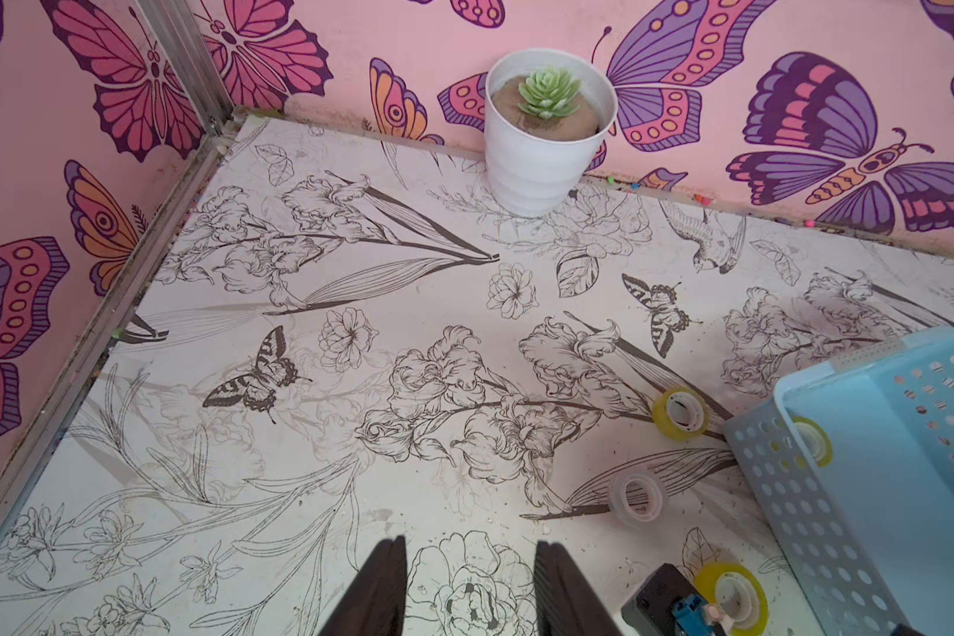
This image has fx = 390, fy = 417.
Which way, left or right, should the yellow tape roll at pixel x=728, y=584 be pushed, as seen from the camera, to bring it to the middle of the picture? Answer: left
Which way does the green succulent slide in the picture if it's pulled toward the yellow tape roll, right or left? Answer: right
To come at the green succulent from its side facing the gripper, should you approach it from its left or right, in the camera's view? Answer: left
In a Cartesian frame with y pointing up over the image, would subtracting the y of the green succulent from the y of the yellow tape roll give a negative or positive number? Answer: negative
